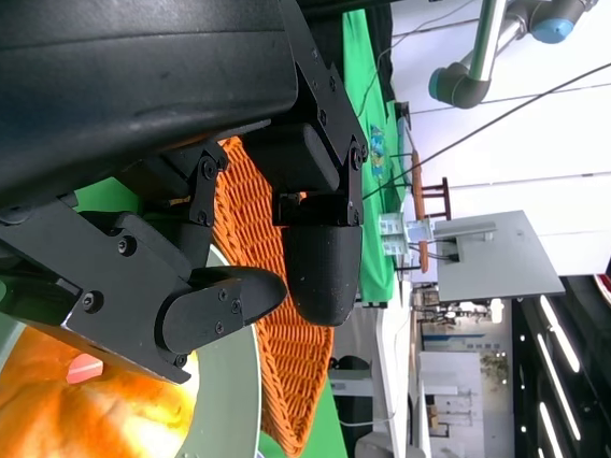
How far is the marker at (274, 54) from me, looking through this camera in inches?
no marker visible
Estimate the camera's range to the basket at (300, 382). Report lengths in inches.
17.4 in
